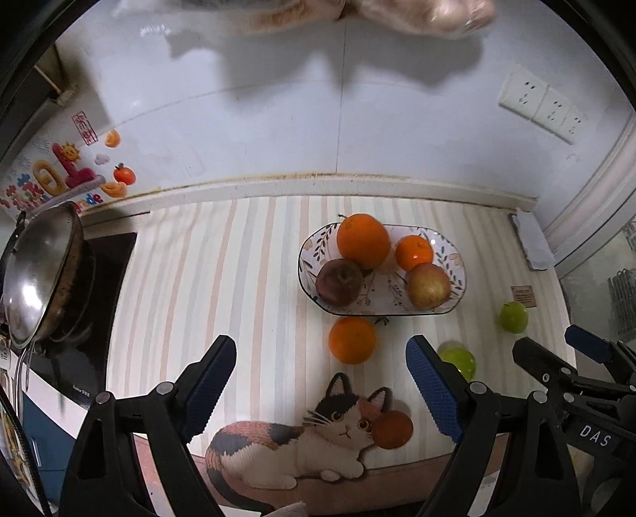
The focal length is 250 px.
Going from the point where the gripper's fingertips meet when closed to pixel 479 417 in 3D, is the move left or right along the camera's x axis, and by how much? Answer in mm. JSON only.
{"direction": "right", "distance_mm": 50}

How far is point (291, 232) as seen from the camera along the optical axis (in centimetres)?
41.9

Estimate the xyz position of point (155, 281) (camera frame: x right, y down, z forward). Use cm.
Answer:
(-30.3, 2.1, 37.4)

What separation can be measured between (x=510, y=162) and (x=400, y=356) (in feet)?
1.474

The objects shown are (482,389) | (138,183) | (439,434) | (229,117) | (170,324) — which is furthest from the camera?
(138,183)

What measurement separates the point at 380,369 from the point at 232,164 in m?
0.417

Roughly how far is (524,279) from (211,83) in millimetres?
661

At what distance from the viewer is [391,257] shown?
1.279 feet

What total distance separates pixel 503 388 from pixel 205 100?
0.657 meters

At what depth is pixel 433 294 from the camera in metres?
0.296

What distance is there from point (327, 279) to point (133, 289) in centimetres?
37.0

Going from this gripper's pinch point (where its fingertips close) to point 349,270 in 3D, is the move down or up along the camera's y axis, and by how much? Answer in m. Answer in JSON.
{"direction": "up", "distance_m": 0.034}

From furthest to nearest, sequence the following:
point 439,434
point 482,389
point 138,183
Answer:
point 138,183 > point 439,434 > point 482,389

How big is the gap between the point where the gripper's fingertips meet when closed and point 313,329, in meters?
0.221

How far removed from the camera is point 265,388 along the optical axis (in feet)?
1.003

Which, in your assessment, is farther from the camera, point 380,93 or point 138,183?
point 138,183

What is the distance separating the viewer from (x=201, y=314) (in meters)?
0.351

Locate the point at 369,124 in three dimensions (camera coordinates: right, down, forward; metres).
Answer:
(0.076, -0.227, 0.327)

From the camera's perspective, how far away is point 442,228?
0.428 m

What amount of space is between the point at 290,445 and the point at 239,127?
47.4cm

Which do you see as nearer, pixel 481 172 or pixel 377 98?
pixel 377 98

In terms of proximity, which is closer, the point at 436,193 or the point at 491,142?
the point at 491,142

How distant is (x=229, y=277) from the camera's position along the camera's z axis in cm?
38.0

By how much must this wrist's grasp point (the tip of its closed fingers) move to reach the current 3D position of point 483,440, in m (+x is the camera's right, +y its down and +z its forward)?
(0.047, 0.014, -0.086)

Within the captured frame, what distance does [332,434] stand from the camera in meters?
0.277

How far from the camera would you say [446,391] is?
2.77 inches

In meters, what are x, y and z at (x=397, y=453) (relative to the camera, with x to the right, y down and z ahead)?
(0.109, 0.258, 0.260)
